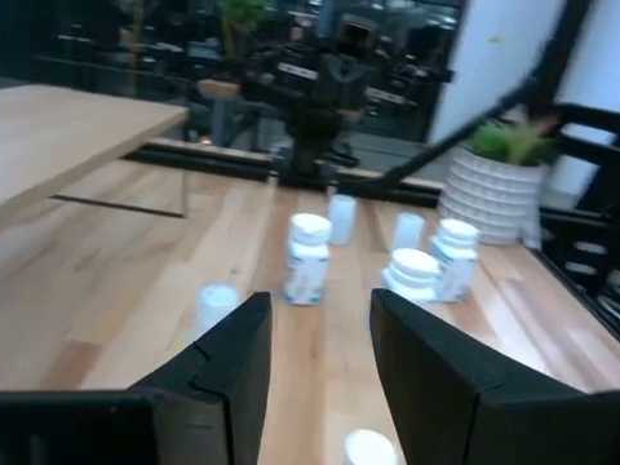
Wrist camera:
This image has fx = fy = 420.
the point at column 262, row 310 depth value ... 9.1 cm
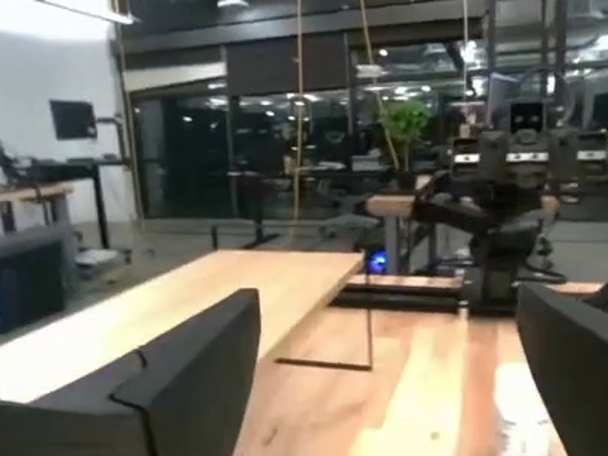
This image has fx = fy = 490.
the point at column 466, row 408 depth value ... 50.0 cm
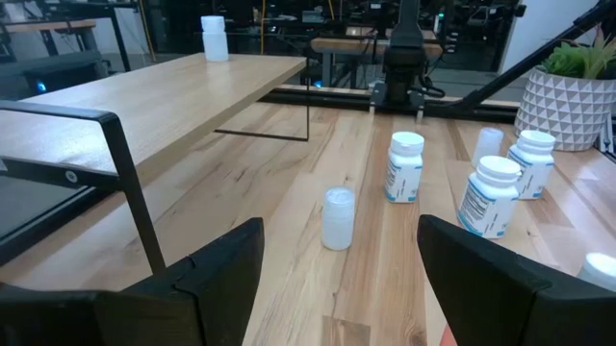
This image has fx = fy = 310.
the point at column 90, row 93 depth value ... 31.4 cm
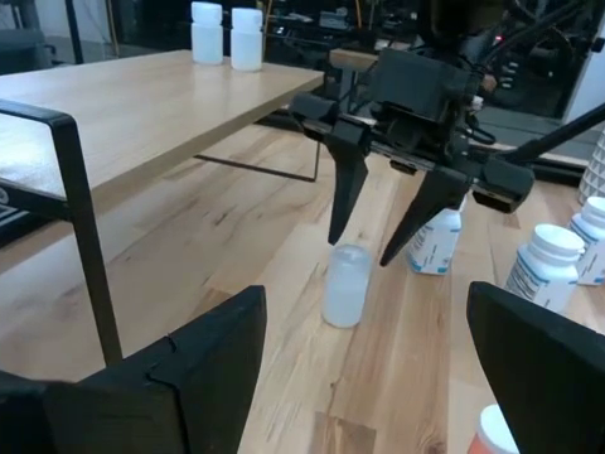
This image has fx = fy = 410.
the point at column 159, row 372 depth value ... 6.3 cm
